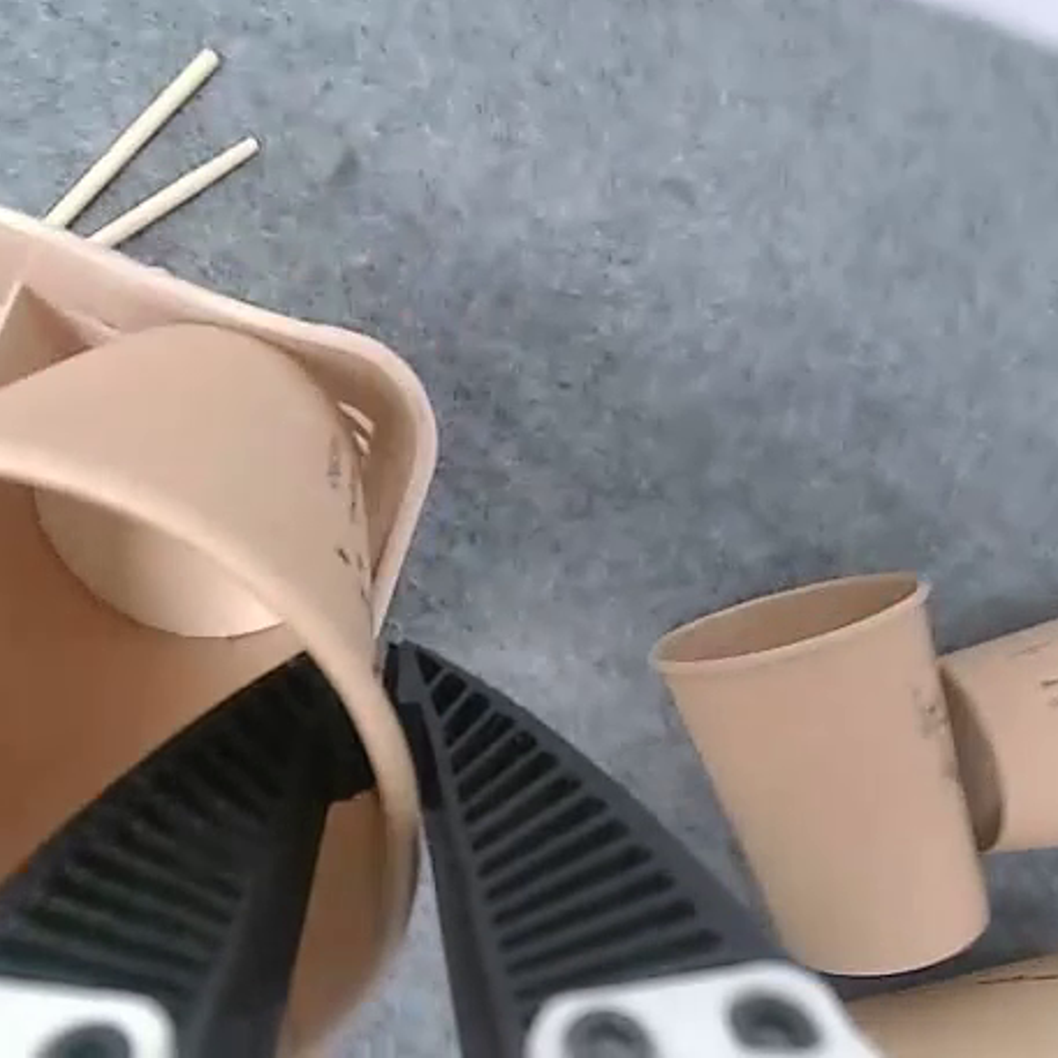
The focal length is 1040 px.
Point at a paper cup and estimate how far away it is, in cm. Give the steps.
Pixel: (802, 688)
Opposite edges: (783, 592), (856, 972)
Size in the image = √((856 - 783)² + (972 - 592)²) = 387 px
Actual size ≈ 10.2 cm
Depth = focal length · actual size / size in the image = 1040 · 10.2 / 387 = 27.4 cm
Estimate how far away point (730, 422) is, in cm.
33.3
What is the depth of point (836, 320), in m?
0.343
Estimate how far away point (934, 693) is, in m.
0.258
